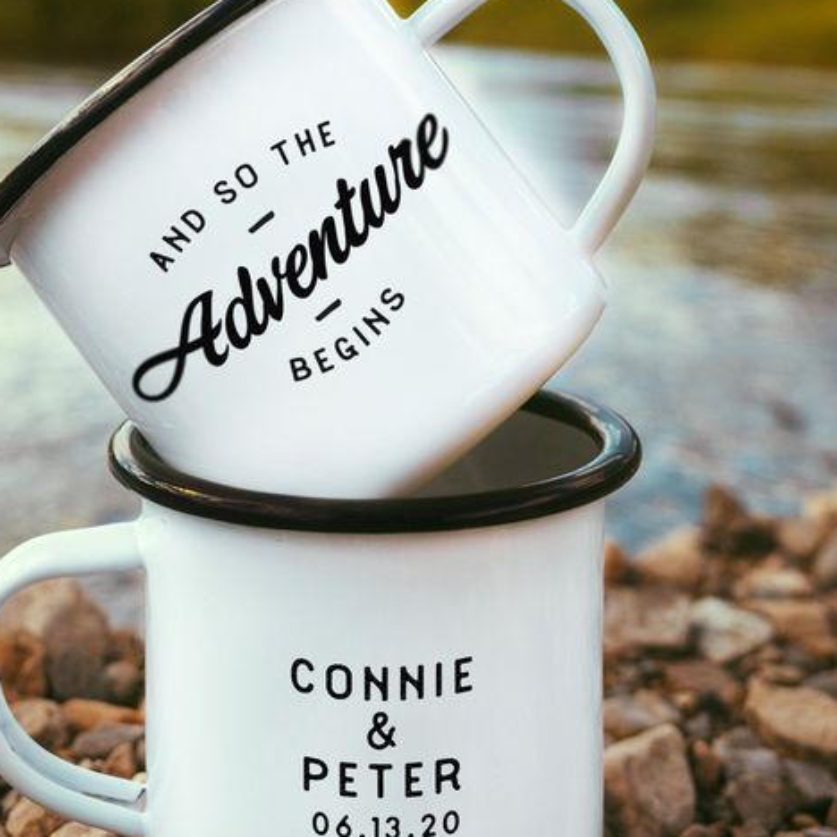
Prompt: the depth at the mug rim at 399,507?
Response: I'd estimate 370 mm.

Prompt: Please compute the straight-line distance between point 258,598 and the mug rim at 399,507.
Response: They're about 30 mm apart.

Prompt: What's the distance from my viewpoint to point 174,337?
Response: I'd estimate 389 mm.

